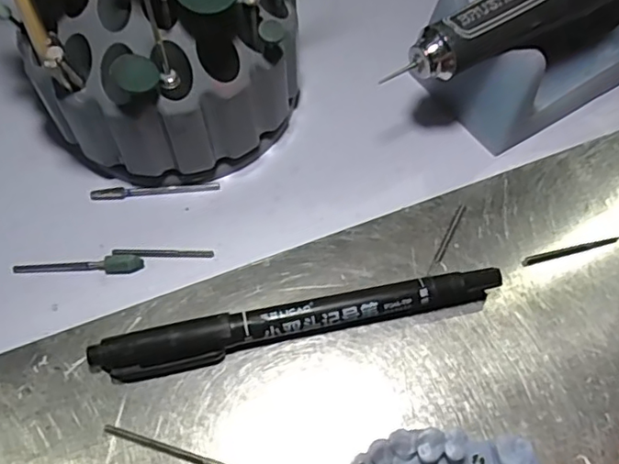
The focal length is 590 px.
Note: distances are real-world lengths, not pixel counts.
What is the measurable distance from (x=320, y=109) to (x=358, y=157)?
0.102 feet

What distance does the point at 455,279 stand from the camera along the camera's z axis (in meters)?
0.200

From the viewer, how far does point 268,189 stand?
9.29 inches

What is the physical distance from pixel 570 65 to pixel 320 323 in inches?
6.55

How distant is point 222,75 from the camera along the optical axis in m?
0.202

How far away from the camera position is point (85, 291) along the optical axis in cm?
21.4

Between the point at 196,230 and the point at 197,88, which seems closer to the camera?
the point at 197,88

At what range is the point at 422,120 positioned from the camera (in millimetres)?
253

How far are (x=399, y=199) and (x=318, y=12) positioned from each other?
11.9 centimetres

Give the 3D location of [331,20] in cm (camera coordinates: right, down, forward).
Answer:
(1.1, -10.4, 29.2)

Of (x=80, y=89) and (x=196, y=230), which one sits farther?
(x=196, y=230)

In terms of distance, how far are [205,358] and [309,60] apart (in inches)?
5.86

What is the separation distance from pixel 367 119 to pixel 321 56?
4.4cm

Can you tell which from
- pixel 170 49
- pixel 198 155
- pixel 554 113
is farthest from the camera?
pixel 554 113

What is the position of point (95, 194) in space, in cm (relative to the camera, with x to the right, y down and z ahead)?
(-8.4, -1.5, 23.2)

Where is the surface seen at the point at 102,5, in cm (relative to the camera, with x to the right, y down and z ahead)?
(-6.7, -7.3, 19.1)

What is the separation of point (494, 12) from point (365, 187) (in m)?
0.079

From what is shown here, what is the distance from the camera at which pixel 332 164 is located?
24.1 cm

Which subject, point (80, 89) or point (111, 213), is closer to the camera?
point (80, 89)

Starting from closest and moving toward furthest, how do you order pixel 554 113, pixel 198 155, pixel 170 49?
pixel 170 49
pixel 198 155
pixel 554 113

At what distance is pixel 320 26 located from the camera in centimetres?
28.9

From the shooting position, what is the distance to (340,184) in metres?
0.235

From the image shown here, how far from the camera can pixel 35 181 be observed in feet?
0.785
